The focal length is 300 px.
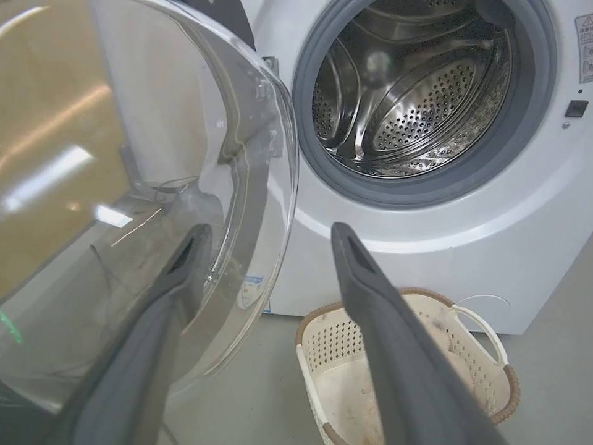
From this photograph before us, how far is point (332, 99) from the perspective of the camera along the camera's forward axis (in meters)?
0.786

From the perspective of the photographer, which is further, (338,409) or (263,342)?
(263,342)

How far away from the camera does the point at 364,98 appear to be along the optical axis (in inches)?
30.51

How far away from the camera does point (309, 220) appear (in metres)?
0.541

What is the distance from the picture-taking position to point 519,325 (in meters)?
0.628

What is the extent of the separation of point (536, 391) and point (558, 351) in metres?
0.124

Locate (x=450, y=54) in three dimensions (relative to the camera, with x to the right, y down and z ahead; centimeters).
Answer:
(35.4, -38.8, 70.0)

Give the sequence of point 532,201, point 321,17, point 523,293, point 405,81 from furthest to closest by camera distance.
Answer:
point 405,81, point 523,293, point 532,201, point 321,17

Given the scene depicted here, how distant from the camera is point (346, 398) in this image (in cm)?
56.4

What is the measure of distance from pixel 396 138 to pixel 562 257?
0.455 m

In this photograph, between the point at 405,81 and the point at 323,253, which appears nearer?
the point at 323,253

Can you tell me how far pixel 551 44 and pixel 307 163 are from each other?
340mm

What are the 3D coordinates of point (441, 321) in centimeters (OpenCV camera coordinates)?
(26.7, 18.2, 57.5)

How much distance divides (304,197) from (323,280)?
18.2 centimetres

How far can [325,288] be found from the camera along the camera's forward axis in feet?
2.024

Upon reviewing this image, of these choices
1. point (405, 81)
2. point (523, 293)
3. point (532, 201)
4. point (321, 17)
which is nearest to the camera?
point (321, 17)

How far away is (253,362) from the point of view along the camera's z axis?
0.630m

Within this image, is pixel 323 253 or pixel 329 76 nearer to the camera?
pixel 323 253

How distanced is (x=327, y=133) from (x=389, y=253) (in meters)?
0.421

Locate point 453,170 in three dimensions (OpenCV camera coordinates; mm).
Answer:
(249, -83, 494)

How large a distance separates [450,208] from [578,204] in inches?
6.99

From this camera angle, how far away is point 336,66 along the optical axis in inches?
28.99

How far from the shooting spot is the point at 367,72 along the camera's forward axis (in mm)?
741
